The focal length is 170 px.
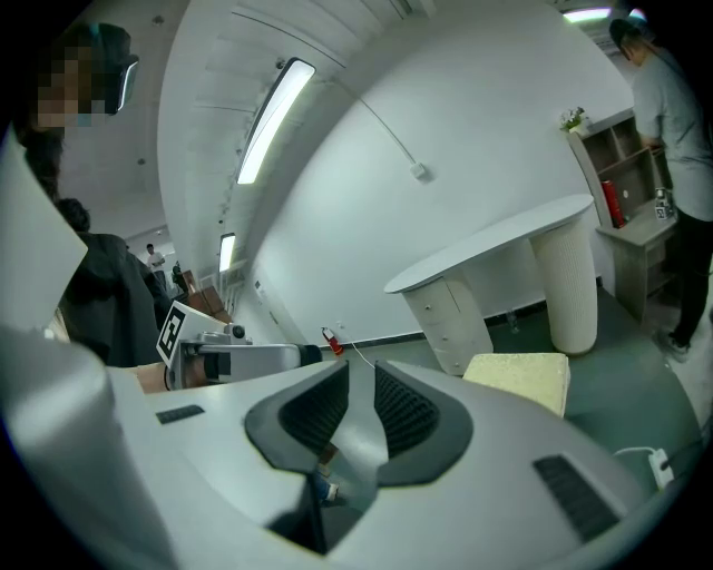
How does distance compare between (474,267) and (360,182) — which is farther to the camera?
(360,182)

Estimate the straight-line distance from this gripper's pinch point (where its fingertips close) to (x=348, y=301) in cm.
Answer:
185.3

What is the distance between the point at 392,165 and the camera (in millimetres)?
1102

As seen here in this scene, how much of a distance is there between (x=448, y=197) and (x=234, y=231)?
10.669 ft

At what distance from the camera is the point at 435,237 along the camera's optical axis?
114.2 centimetres

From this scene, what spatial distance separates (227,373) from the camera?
11.0 centimetres

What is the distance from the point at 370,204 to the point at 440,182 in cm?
58.0

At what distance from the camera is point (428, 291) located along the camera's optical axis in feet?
2.645

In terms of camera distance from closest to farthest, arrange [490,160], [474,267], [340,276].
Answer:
[490,160]
[474,267]
[340,276]

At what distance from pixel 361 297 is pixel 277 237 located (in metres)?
1.576

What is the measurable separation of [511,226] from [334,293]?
1.797 metres

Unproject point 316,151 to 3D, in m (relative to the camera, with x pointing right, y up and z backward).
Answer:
(-0.428, 1.295, -1.408)

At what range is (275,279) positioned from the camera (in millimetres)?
2855

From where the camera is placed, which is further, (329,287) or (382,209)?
(329,287)

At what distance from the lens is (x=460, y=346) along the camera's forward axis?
0.839 metres

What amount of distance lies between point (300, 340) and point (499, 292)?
3304 mm

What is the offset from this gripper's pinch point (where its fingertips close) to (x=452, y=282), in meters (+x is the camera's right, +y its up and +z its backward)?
(0.482, 0.048, -0.687)

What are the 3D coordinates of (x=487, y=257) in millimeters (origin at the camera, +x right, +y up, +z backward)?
(879, 163, -990)

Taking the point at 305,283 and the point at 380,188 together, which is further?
the point at 305,283

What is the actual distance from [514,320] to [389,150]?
150.8 cm

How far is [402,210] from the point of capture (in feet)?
3.951

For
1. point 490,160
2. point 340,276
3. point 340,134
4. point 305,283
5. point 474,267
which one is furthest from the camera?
point 305,283

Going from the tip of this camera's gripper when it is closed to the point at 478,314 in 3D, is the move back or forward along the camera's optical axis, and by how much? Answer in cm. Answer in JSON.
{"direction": "forward", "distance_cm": 75.7}

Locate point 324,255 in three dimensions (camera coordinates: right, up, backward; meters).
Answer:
(-0.399, 0.295, -1.875)

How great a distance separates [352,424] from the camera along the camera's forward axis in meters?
0.969

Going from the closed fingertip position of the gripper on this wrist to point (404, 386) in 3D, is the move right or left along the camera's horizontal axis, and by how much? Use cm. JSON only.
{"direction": "right", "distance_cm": 3.0}

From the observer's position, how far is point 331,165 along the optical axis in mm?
1385
